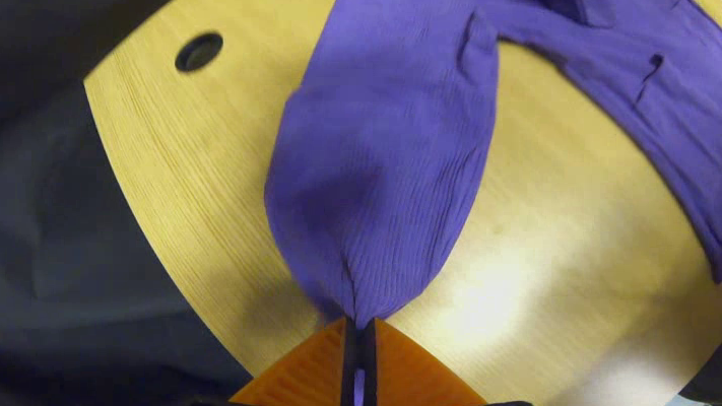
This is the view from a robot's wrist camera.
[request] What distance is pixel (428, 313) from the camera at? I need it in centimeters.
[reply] 19.0 centimeters, roughly.
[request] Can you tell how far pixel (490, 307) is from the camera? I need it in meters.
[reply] About 0.187 meters.
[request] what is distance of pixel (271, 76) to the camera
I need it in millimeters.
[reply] Looks like 232 millimeters.
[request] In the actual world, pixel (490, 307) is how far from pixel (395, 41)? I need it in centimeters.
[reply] 22.5 centimeters
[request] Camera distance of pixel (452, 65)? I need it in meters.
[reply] Maybe 0.212 meters.
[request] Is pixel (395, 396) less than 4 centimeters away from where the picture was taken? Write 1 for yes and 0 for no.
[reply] 0
